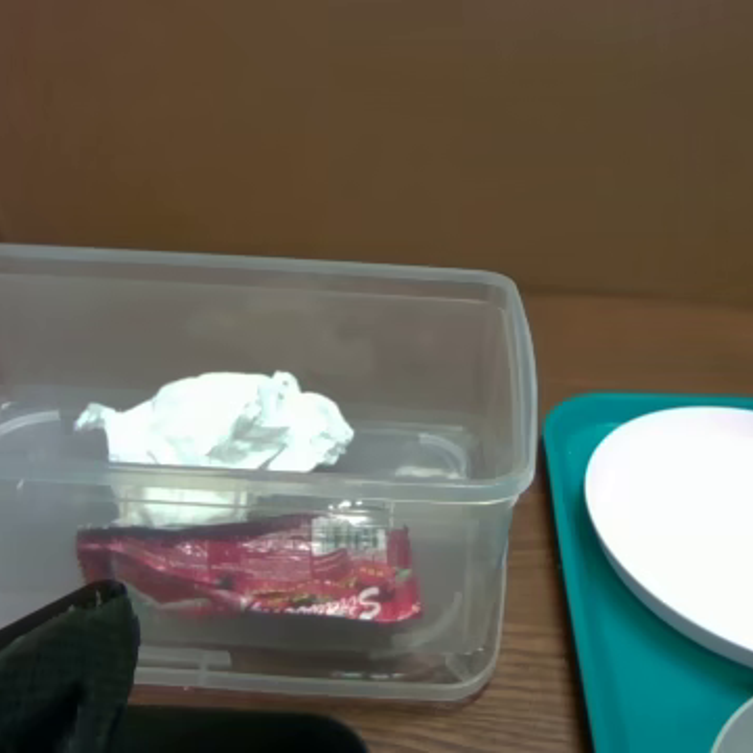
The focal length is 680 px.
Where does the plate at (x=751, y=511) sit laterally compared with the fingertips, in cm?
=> right: 15.3 cm
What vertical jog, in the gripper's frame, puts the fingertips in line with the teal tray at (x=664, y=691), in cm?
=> down: 15.9 cm
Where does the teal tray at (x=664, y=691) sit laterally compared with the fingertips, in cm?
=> right: 8.0 cm
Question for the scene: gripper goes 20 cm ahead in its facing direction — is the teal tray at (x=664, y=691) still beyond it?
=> no
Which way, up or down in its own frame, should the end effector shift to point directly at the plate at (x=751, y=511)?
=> down
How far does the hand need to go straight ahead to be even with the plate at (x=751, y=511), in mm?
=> 222 mm
